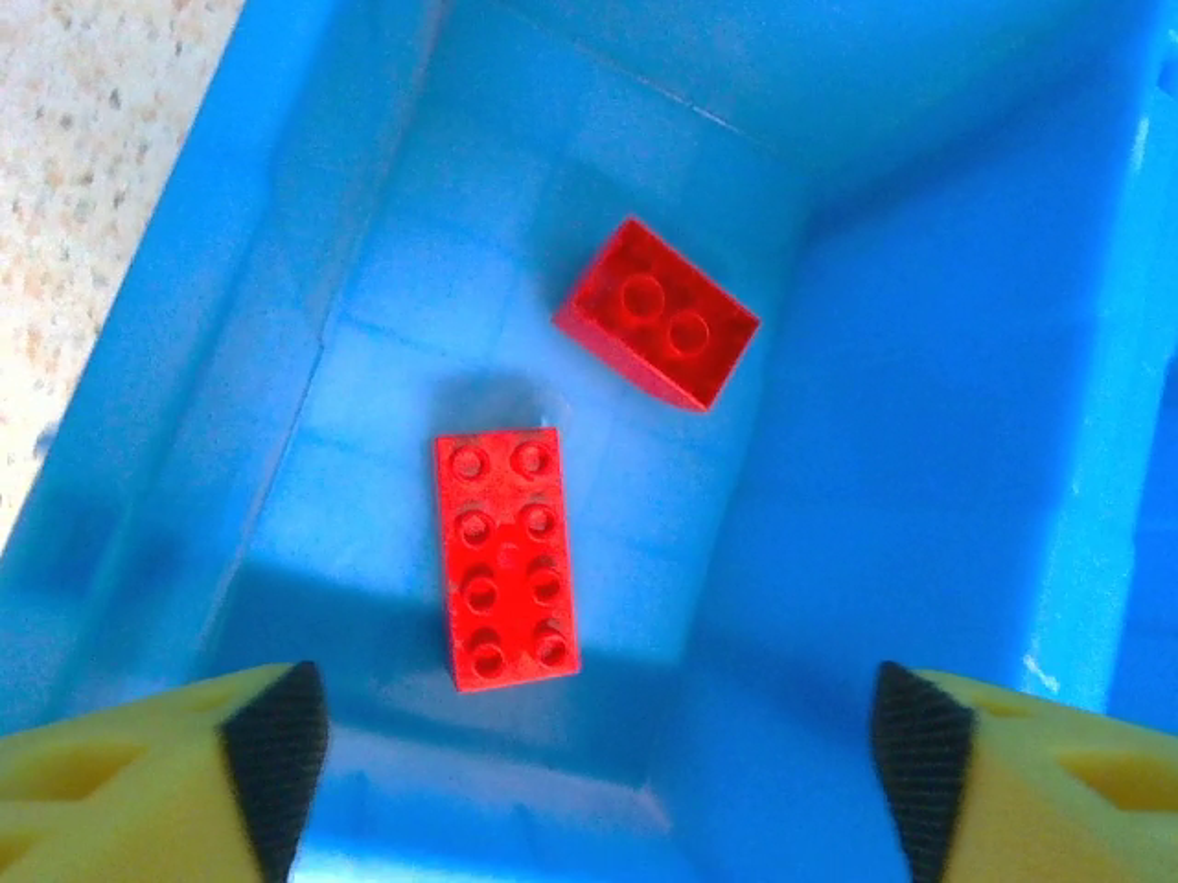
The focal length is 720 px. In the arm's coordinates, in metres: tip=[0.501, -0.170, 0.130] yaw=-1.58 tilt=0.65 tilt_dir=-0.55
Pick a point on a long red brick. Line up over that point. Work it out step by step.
Long red brick: at (507, 552)
Where the gripper would land: (468, 603)
Error right in the image: about 0.010 m
Error up in the image: about 0.013 m
Image right, in the arm's axes = (cos(yaw), sin(yaw)) = (cos(-1.58), sin(-1.58)) = (-0.009, -1.000)
Image up, in the arm's axes = (-sin(yaw), cos(yaw)) = (1.000, -0.009)
Move = error right * image right + error up * image up = 0.010 * (-0.009, -1.000) + 0.013 * (1.000, -0.009) = (0.013, -0.010) m
Target = tip + move = (0.501, -0.170) + (0.013, -0.010) = (0.514, -0.180) m
Length of the move = sqrt(0.013^2 + (-0.010)^2) = 0.016 m
Already lined up (within 0.02 m)? 0.016 < 0.02, so yes
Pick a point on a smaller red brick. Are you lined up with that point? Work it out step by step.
Smaller red brick: at (659, 332)
Where the gripper would land: (468, 603)
Error right in the image: about 0.050 m
Error up in the image: about 0.071 m
Image right, in the arm's axes = (cos(yaw), sin(yaw)) = (cos(-1.58), sin(-1.58)) = (-0.009, -1.000)
Image up, in the arm's axes = (-sin(yaw), cos(yaw)) = (1.000, -0.009)
Move = error right * image right + error up * image up = 0.050 * (-0.009, -1.000) + 0.071 * (1.000, -0.009) = (0.071, -0.051) m
Target = tip + move = (0.501, -0.170) + (0.071, -0.051) = (0.572, -0.221) m
Length of the move = sqrt(0.071^2 + (-0.051)^2) = 0.087 m
Lined up (within 0.02 m)? 0.087 >= 0.02, so no
